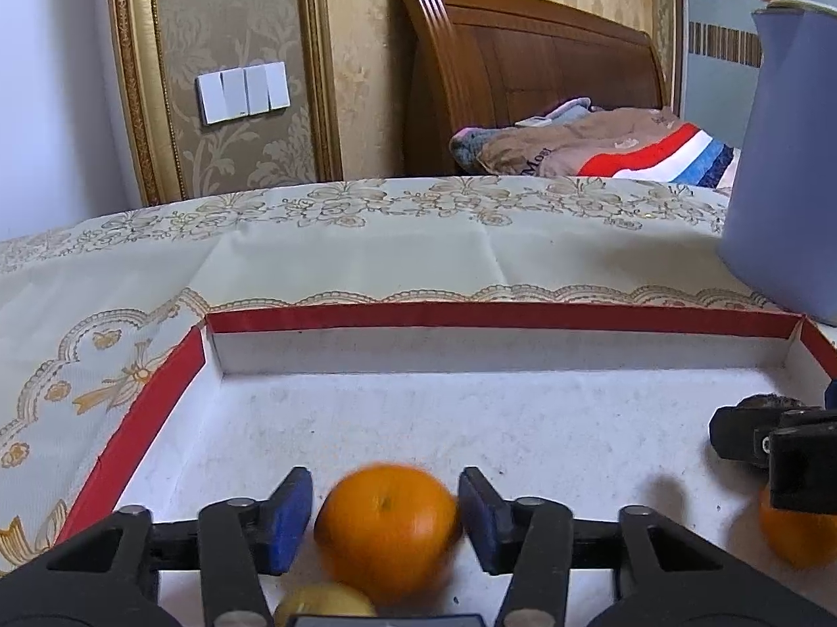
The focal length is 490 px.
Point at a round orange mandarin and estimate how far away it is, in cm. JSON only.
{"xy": [386, 530], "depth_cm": 12.6}
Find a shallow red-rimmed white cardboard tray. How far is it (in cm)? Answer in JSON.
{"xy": [141, 409], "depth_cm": 17.0}
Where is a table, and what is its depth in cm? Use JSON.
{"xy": [29, 331], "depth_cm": 29.0}
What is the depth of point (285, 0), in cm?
70.3
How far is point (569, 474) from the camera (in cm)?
17.3
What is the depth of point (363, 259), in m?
0.34
